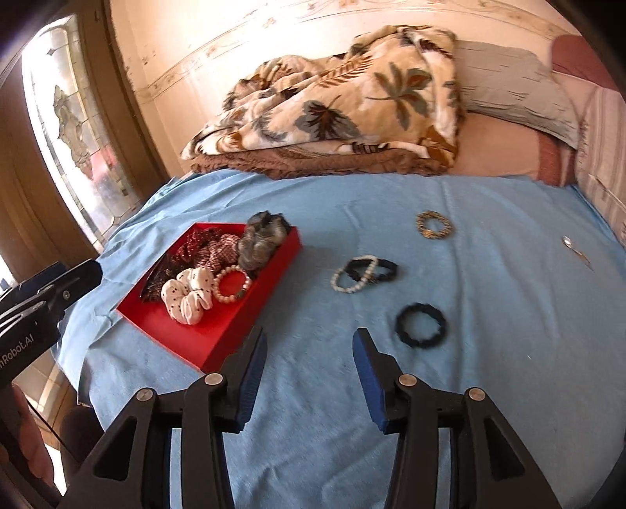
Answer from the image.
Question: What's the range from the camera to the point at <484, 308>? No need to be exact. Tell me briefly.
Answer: Somewhere near 22 centimeters.

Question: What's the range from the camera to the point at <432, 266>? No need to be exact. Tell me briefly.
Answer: Somewhere near 28 centimeters.

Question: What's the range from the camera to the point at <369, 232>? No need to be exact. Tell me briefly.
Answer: Somewhere near 36 centimeters.

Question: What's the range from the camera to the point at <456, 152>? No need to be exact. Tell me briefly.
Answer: Somewhere near 43 centimeters.

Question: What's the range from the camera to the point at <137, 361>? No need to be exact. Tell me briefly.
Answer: Somewhere near 26 centimeters.

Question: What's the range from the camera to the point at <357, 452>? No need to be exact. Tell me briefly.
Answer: Somewhere near 15 centimeters.

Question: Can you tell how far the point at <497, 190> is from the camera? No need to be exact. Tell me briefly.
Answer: Around 36 centimeters.

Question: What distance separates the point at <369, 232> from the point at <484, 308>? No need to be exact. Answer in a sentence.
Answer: The distance is about 20 centimeters.

